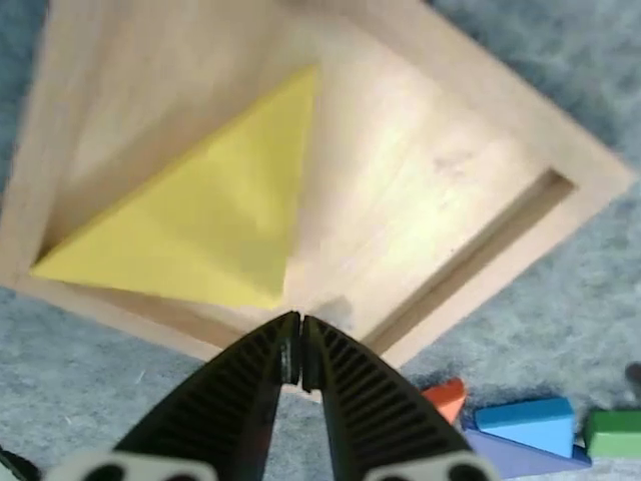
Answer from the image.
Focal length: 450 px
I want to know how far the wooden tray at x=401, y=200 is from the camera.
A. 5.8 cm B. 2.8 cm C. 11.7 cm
C
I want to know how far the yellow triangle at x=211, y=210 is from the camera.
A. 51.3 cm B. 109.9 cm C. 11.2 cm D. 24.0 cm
C
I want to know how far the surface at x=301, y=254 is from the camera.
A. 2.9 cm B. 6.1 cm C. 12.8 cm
C
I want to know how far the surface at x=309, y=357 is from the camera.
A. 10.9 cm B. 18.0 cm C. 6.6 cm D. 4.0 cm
A
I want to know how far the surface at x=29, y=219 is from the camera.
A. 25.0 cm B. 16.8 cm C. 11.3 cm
C
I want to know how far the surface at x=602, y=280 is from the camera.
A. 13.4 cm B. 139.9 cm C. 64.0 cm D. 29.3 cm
A
